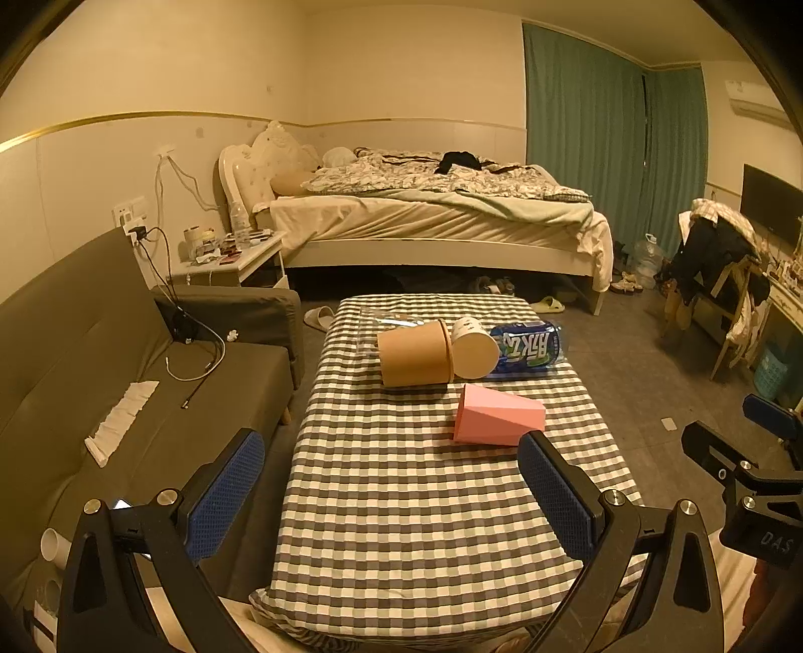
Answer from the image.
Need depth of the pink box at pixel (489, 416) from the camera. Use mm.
300 millimeters.
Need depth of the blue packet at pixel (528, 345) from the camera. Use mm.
401 millimeters.
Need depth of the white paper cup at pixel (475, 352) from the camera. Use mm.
405 millimeters.
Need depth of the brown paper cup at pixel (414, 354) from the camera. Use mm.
371 millimeters.
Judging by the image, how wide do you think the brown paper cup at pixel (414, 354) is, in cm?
8.6 centimeters.
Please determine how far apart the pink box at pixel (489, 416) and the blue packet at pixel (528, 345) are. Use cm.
15.3 centimeters.
